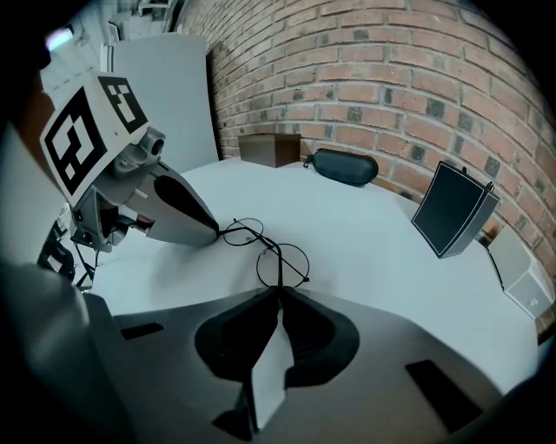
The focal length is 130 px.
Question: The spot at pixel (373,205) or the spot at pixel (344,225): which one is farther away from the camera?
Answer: The spot at pixel (373,205)

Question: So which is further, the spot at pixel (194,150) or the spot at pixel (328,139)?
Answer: The spot at pixel (194,150)

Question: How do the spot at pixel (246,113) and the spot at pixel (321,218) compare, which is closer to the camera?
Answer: The spot at pixel (321,218)

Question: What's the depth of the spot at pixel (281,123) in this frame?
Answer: Roughly 42.2 cm

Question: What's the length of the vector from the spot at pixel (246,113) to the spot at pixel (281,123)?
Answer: Roughly 23.3 cm

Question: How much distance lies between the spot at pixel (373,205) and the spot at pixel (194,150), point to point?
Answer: Roughly 87.0 cm

